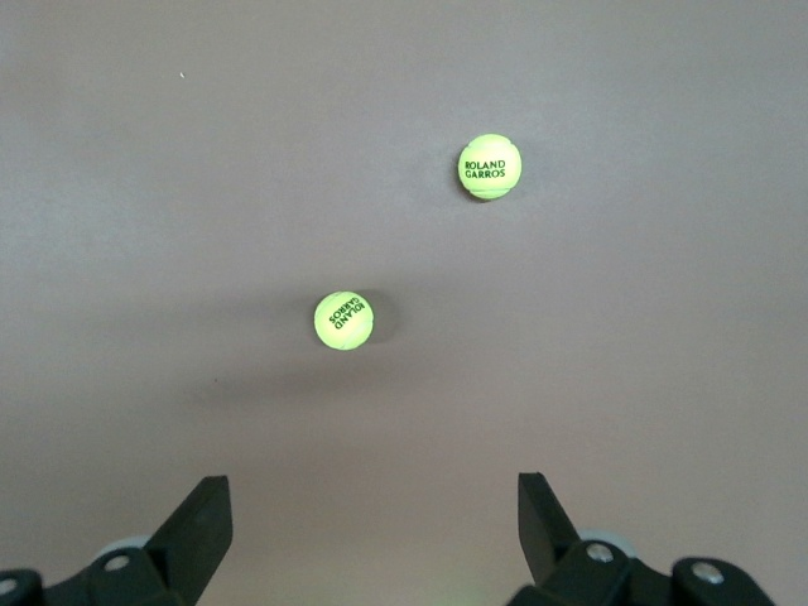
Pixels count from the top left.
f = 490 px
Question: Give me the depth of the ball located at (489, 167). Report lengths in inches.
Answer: 20 in

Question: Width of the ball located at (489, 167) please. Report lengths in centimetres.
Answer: 6 cm

